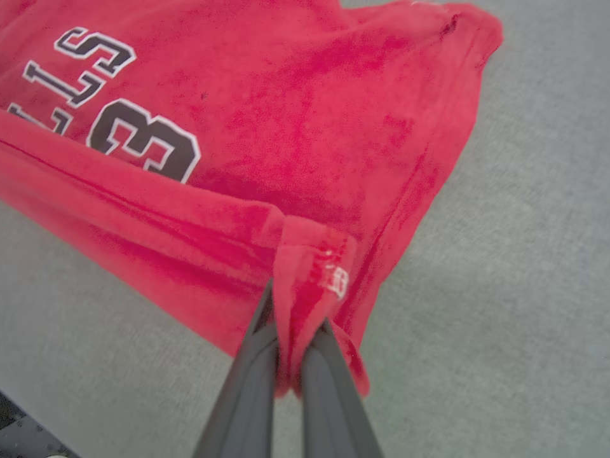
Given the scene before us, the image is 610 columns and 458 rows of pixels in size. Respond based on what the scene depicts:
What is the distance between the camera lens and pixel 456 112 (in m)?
0.179

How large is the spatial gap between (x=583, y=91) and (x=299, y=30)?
18.8 cm

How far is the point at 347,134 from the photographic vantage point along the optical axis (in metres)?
0.183

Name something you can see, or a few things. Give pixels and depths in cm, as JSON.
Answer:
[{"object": "garment", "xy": [257, 114], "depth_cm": 18.9}]

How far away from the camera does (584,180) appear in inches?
7.61

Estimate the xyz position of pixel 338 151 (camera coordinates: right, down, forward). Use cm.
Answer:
(1.9, -4.4, 18.2)

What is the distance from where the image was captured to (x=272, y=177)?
0.598ft

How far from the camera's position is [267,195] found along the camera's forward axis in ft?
0.591

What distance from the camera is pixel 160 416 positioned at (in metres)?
0.182

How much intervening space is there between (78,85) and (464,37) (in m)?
0.251

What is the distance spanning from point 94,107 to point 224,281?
15.1 centimetres

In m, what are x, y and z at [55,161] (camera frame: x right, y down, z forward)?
(-0.146, -0.040, 0.169)

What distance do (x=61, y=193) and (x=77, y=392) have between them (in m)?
0.129

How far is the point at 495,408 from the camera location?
0.170 meters

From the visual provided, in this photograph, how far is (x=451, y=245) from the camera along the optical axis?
183mm
